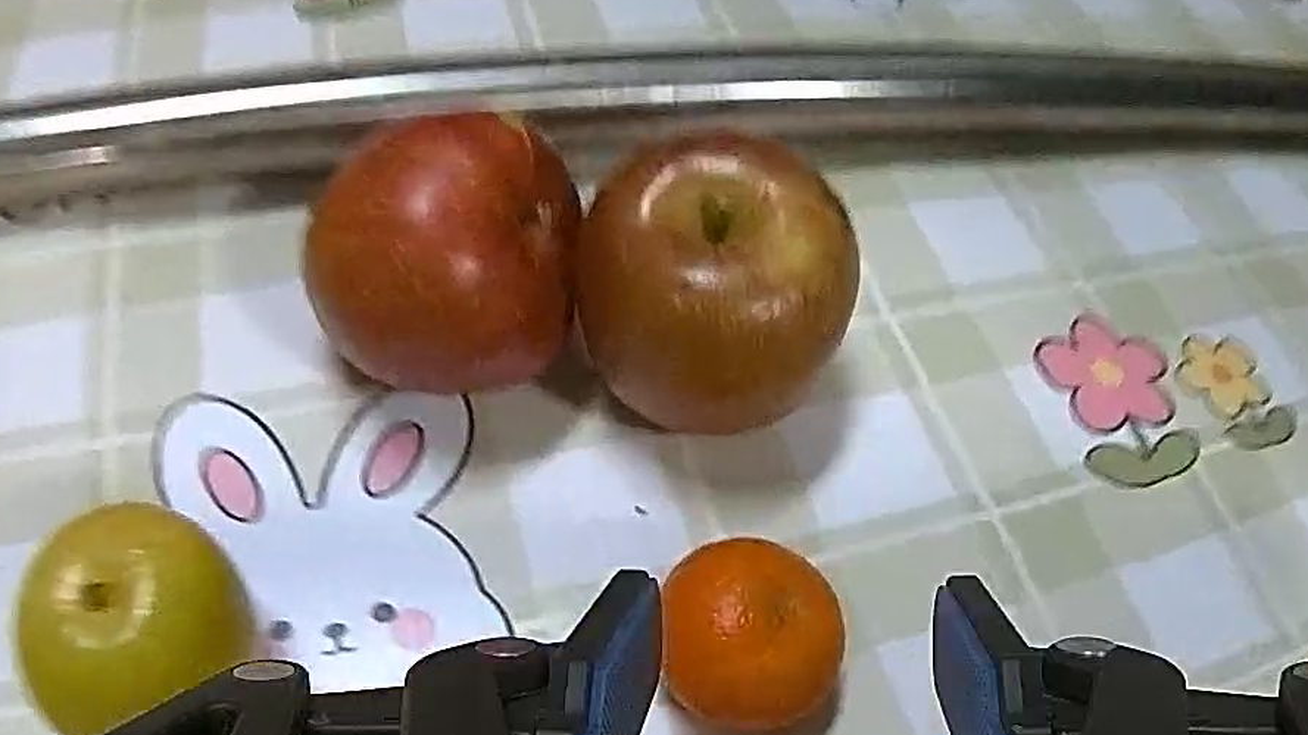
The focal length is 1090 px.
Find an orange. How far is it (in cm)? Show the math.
Position in the image: (749, 609)
Edges: (753, 538), (753, 731)
Size in the image = 731 - 538 = 193 px
True size ≈ 3.6 cm
Depth = focal length · true size / size in the image = 1090 · 3.6 / 193 = 20.3 cm
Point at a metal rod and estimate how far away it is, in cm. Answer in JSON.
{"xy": [250, 125], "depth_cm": 24.6}
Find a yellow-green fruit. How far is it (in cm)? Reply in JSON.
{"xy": [128, 603], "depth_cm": 14.8}
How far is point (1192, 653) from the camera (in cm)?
23.6
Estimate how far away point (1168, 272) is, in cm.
32.1
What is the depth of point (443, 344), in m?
0.204
